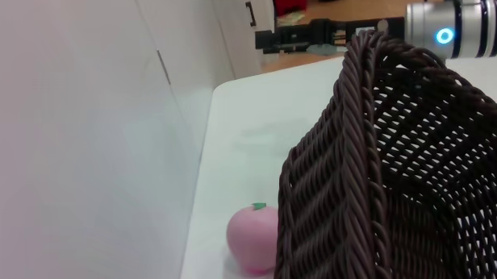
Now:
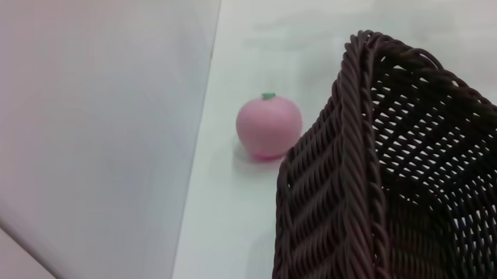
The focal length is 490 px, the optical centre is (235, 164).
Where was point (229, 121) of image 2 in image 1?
[218, 229]
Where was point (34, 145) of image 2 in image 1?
[3, 276]
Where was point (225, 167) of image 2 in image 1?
out of view
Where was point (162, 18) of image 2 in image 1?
[151, 129]
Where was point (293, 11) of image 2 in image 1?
[280, 118]
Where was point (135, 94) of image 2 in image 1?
[120, 208]
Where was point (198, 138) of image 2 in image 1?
[185, 248]
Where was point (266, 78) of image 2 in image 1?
[256, 184]
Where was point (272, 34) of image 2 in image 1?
[260, 140]
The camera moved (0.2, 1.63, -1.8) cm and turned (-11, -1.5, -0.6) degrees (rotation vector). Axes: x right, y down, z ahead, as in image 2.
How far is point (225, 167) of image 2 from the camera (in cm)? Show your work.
In image 1: out of view, so can't triangulate
Depth ≈ 50.2 cm
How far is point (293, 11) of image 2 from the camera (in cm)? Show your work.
In image 1: (280, 118)
Lens distortion: small
With the camera's turn undone = (280, 118) rotated by (11, 1.5, 0.6) degrees = (296, 20)
Shift in y = 20 - 11 = 9 px, too small to triangulate
Depth ≈ 65.8 cm
